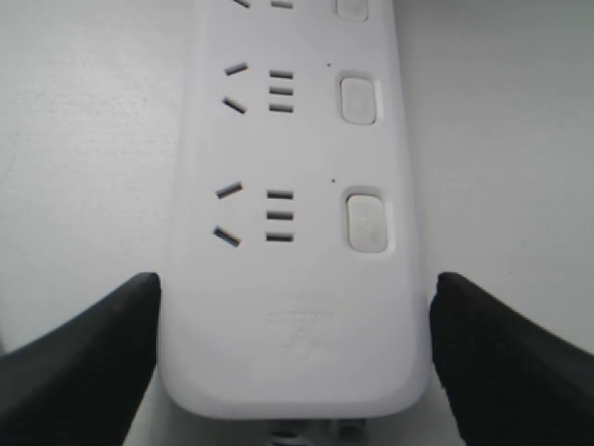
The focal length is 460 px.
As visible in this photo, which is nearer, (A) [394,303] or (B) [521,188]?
(A) [394,303]

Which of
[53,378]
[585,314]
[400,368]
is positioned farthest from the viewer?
[585,314]

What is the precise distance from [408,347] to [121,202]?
0.330ft

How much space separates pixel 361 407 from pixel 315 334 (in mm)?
19

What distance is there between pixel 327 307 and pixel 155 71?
11.4cm

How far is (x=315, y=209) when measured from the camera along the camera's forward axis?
0.392ft

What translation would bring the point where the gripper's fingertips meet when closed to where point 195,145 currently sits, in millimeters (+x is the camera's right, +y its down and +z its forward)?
(-28, -47, 2)

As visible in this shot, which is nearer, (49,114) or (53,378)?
(53,378)

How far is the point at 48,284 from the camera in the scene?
141 mm

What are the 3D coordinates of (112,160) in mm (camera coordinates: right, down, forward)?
(-62, -14, 157)

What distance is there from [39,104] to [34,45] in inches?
1.05

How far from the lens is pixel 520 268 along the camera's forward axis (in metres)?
0.165

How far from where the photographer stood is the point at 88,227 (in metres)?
0.148

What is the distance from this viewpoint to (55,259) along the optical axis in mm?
143

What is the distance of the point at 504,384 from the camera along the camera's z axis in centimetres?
8.3

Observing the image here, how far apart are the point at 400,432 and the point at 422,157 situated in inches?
3.76

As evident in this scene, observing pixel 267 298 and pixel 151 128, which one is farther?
pixel 151 128

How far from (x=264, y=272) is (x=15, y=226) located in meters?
0.089

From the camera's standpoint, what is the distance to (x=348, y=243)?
0.118 m

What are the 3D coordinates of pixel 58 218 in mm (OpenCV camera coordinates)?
(-76, 5, 148)

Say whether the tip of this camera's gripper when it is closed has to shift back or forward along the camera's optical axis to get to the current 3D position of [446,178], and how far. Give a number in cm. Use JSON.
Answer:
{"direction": "forward", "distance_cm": 5.4}

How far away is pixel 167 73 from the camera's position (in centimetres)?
17.2

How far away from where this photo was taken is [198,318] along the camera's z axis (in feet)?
0.348

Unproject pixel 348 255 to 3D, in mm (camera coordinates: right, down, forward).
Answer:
(14, 13, 117)

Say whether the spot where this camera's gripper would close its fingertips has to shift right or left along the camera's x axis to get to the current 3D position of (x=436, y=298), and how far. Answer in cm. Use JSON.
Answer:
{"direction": "right", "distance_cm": 3.3}

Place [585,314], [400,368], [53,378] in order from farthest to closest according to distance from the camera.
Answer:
[585,314] > [400,368] > [53,378]

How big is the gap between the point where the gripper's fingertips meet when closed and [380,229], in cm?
3.3
